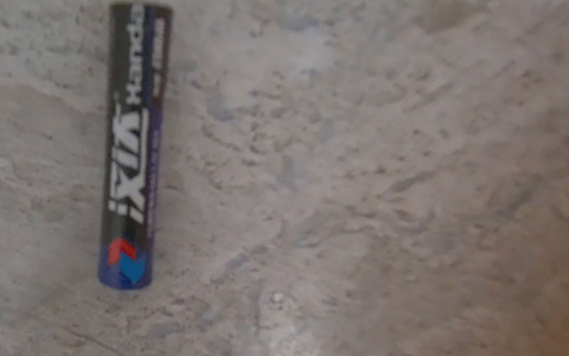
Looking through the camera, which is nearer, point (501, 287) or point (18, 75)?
point (18, 75)

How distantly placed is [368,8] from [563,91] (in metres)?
0.034

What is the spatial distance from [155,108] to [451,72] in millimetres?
48

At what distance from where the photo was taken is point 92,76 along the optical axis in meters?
0.073

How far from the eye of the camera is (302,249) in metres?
0.089

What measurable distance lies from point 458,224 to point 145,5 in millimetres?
64

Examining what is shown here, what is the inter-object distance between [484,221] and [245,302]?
0.043 m

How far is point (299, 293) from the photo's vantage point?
0.297ft

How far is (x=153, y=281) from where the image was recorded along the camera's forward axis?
83 millimetres

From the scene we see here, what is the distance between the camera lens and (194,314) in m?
0.086

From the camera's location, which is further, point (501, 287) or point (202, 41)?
point (501, 287)

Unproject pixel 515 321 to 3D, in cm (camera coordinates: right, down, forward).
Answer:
(4.0, 2.6, 10.2)

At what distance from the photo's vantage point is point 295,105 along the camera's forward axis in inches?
3.25

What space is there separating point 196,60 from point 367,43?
27 millimetres

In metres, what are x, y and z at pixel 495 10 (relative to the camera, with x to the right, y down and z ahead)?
(0.030, -0.023, 0.087)

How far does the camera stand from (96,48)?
7.2 cm

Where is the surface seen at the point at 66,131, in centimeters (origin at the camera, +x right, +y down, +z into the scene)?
(-3.6, -0.8, 7.3)

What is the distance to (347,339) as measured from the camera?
3.75 inches

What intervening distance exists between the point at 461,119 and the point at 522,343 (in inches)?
1.71

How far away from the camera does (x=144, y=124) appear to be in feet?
0.229
